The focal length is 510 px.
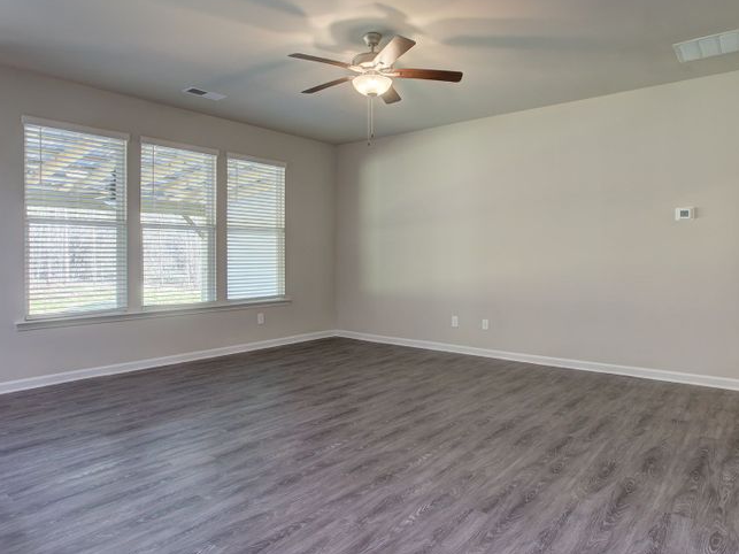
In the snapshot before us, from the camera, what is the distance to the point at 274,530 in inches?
88.3

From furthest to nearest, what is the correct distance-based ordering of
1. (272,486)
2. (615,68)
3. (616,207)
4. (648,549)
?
1. (616,207)
2. (615,68)
3. (272,486)
4. (648,549)

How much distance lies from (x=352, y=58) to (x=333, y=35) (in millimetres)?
396

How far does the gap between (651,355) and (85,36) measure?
216 inches

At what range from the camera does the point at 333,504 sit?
247 cm

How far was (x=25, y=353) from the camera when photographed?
455 cm

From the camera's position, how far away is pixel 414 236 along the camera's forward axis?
21.4ft

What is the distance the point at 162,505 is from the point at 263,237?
4.31 metres

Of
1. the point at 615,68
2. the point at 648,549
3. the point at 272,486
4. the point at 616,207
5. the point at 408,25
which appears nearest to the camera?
the point at 648,549

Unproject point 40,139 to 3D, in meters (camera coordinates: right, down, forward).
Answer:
(-2.95, -1.24, 4.58)

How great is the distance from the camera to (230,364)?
18.1ft

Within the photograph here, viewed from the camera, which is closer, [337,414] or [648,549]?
[648,549]

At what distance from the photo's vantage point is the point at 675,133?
4564 mm

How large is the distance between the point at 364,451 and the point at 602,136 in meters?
3.88

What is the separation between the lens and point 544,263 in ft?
17.8

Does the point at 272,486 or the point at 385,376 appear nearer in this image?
the point at 272,486

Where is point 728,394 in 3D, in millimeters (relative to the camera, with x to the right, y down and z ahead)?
(3008, 984, 4234)

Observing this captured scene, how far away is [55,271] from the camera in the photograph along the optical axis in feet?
15.5

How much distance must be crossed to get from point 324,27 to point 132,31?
1.38 m

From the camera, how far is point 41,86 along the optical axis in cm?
455

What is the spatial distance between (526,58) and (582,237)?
2032mm

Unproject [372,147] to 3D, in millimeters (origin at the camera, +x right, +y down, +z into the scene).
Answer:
(53, -1771, 6876)

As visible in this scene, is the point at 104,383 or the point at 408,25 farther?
the point at 104,383
